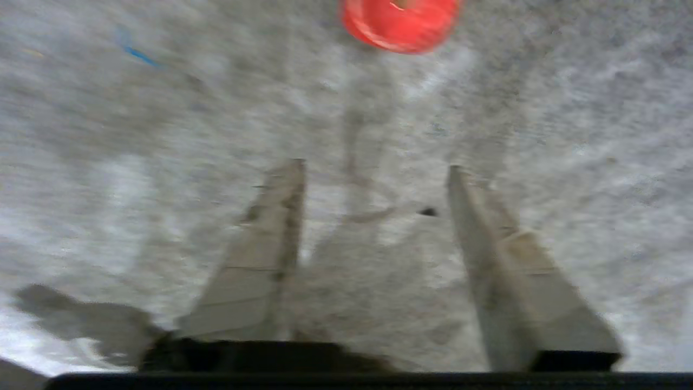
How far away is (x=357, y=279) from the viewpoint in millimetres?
358

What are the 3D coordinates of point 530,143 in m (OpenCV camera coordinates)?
(0.131, -0.039, 0.245)

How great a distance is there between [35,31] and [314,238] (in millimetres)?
243

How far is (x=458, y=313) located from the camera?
38.7 centimetres

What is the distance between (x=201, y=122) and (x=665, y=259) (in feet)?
1.363

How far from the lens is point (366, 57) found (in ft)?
0.704

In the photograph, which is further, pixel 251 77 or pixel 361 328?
pixel 361 328

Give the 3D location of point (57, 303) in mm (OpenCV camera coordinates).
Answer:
(-357, 129, 427)

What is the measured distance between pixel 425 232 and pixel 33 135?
1.067ft

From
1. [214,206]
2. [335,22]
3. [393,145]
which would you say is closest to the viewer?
[335,22]

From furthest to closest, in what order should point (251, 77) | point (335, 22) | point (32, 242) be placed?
point (32, 242) → point (251, 77) → point (335, 22)

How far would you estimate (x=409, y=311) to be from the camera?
0.390m

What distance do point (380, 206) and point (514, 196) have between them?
0.107 meters

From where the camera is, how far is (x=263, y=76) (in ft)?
0.743

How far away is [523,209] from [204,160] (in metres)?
0.261

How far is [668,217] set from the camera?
281mm

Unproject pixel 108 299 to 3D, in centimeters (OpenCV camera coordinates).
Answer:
(-28.6, 12.2, 41.4)

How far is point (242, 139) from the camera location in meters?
0.259

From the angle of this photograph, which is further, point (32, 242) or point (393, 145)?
point (32, 242)

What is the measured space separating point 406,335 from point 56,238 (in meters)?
0.394

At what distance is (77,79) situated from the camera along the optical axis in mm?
235

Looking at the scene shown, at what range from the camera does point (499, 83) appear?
0.219 m
